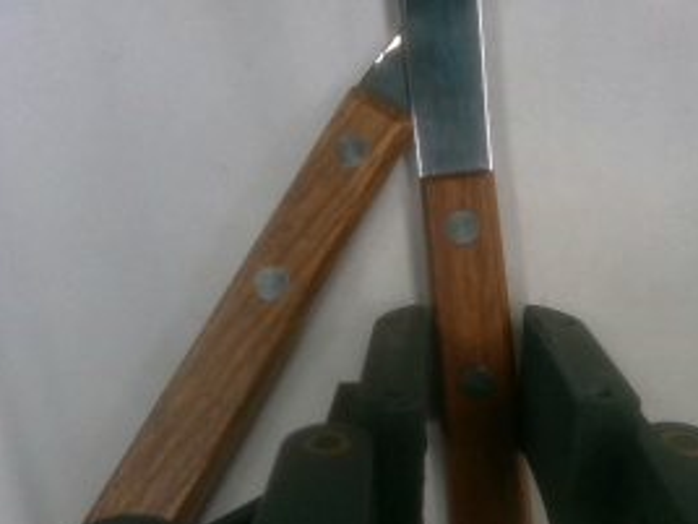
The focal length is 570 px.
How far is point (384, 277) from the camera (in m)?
0.11
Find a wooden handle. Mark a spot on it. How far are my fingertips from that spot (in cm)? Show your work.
Where the fingertips would meet: at (468, 346), depth ≈ 11.2 cm
Wooden handle: at (199, 418), depth ≈ 9.9 cm
Ahead = object depth − fingertip depth = 9.9 − 11.2 = -1.3 cm
Right of the fingertips ≈ -4.8 cm
Down from the fingertips ≈ 1.2 cm
Straight-line distance = √(ahead² + right² + down²) = √((-1.3)² + (-4.8)² + 1.2²) = 5.1 cm
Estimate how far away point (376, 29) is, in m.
0.11
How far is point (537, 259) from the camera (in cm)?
11.1
